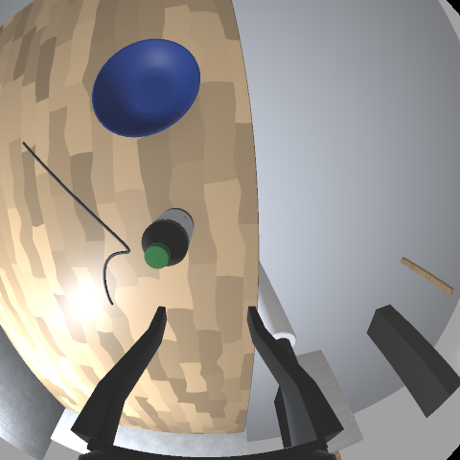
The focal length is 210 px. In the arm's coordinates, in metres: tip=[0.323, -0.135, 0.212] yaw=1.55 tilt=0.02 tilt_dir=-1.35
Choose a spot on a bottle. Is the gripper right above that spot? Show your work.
Bottle: at (168, 239)
Spot straight below the gripper: (209, 227)
Offset right in the image ≈ -0.051 m
Offset up in the image ≈ 0.018 m (as if seen from straight overhead; perspective puts the point's pixel below the landing spot)
Image right, in the arm's axes = (cos(yaw), sin(yaw)) = (cos(1.55), sin(1.55)) = (0.021, 1.000)
Image up, in the arm's axes = (-sin(yaw), cos(yaw)) = (-1.000, 0.021)
Move = offset right · image right + offset up · image up = -0.051 · (0.021, 1.000) + 0.018 · (-1.000, 0.021) = (-0.019, -0.051) m
Target = tip + move = (0.323, -0.135) + (-0.019, -0.051) = (0.304, -0.186) m
Distance to move = √((-0.019)² + (-0.051)²) = 0.054 m
Lined up (within 0.02 m)? 0.054 ≥ 0.02, so no
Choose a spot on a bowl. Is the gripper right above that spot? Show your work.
Bowl: at (146, 87)
Spot straight below the gripper: (209, 227)
Offset right in the image ≈ -0.117 m
Offset up in the image ≈ 0.267 m
Image right, in the arm's axes = (cos(yaw), sin(yaw)) = (cos(1.55), sin(1.55)) = (0.021, 1.000)
Image up, in the arm's axes = (-sin(yaw), cos(yaw)) = (-1.000, 0.021)
Move = offset right · image right + offset up · image up = -0.117 · (0.021, 1.000) + 0.267 · (-1.000, 0.021) = (-0.269, -0.111) m
Target = tip + move = (0.323, -0.135) + (-0.269, -0.111) = (0.054, -0.246) m
Distance to move = √((-0.269)² + (-0.111)²) = 0.291 m
Lined up (within 0.02 m)? 0.291 ≥ 0.02, so no
